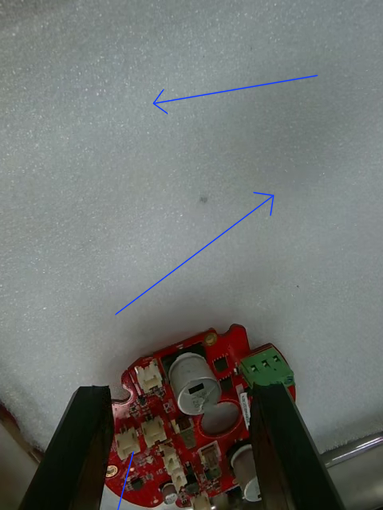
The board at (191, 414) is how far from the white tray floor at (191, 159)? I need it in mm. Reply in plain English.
Around 88 mm.
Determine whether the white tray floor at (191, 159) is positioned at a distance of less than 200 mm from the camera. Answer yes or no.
yes
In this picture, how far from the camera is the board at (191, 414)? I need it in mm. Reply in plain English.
About 108 mm from the camera.
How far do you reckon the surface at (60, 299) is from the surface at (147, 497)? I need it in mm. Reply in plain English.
That's roughly 98 mm.
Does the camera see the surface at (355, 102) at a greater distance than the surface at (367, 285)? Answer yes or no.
no
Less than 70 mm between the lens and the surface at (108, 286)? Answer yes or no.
no
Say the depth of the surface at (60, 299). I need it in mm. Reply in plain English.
It's about 116 mm away.
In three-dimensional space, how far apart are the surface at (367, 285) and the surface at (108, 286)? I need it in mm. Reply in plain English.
Close to 108 mm.
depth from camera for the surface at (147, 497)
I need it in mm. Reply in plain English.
Close to 137 mm.
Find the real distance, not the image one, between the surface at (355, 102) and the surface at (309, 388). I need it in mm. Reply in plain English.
That's roughly 125 mm.
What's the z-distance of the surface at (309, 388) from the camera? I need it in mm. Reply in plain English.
The surface at (309, 388) sits about 149 mm away.
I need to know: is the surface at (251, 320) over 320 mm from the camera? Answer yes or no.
no
